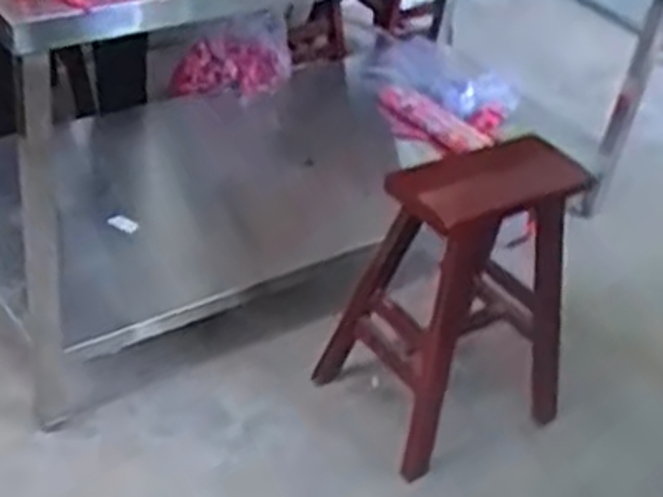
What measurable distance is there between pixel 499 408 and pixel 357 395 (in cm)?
27.0

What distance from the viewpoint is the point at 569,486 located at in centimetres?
176.6

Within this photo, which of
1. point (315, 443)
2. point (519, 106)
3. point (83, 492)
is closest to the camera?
point (83, 492)

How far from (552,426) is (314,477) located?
46.2 cm

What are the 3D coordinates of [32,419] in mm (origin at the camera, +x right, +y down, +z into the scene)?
(-532, 305, 1778)

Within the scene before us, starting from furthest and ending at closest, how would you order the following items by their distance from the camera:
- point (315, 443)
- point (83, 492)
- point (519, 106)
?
1. point (519, 106)
2. point (315, 443)
3. point (83, 492)

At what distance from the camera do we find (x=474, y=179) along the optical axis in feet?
5.324

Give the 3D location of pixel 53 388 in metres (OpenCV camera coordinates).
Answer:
(-0.492, 0.248, 1.772)

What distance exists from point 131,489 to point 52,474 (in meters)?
0.131

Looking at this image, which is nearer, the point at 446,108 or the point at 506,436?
the point at 506,436

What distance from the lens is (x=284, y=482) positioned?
174.2 cm

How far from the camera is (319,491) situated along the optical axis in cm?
174.6

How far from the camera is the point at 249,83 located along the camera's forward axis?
2568 millimetres

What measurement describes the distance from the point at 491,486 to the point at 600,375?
0.373 meters

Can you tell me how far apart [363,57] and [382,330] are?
3.564 feet

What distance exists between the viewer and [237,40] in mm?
2410

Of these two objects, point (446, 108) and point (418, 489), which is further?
point (446, 108)

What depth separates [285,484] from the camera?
1741 millimetres

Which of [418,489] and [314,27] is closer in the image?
[418,489]

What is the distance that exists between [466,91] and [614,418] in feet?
3.162

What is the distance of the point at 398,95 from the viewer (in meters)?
2.487

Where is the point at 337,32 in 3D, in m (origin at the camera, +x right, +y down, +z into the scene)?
(0.016, -0.607, 2.835)

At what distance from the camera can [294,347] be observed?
1.952 meters
